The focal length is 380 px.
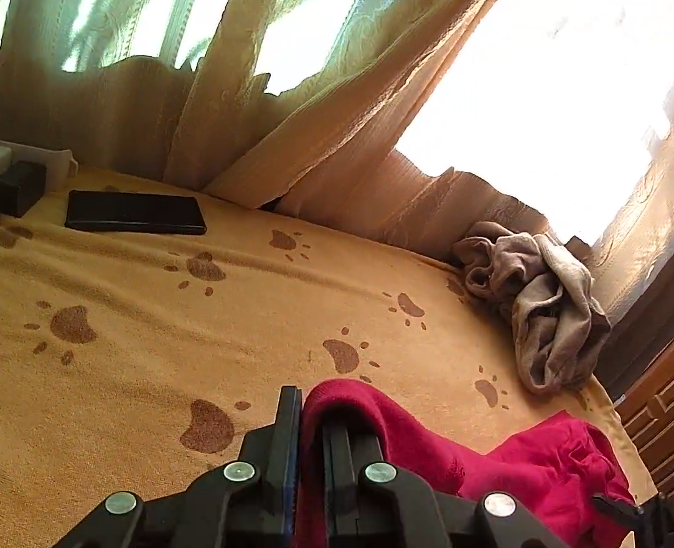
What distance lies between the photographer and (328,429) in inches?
3.80

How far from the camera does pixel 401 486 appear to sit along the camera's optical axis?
70 mm

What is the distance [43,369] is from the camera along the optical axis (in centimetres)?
21.2

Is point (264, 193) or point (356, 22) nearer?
point (356, 22)

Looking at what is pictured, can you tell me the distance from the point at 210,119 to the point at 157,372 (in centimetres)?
30.4

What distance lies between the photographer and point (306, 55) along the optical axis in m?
0.405

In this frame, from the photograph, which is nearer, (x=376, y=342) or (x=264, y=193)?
(x=376, y=342)

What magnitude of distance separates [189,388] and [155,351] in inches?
1.71

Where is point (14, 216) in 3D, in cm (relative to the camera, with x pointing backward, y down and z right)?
(-29.5, -6.7, -33.6)

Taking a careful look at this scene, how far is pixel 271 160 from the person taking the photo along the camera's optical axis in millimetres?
436

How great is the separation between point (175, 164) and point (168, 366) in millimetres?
296

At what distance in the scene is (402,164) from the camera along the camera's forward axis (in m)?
0.524

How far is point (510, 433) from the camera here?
38.7 cm

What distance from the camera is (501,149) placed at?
54.5 centimetres

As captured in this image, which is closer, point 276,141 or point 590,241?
point 276,141

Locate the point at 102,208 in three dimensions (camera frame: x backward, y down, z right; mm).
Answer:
(-368, -77, -259)

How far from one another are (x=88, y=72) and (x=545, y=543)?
1.740ft
